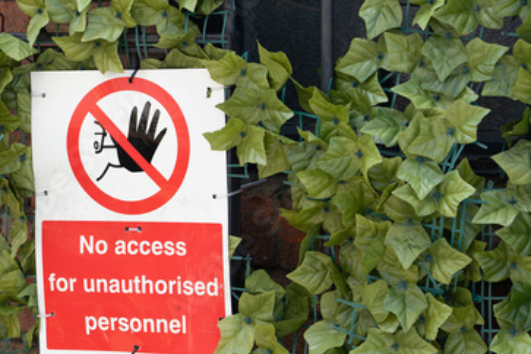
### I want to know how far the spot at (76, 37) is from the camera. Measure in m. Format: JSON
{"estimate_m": 2.39}

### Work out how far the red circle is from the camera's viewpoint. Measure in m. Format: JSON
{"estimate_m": 2.39}

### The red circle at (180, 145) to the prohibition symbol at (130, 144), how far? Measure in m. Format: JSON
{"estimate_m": 0.10}

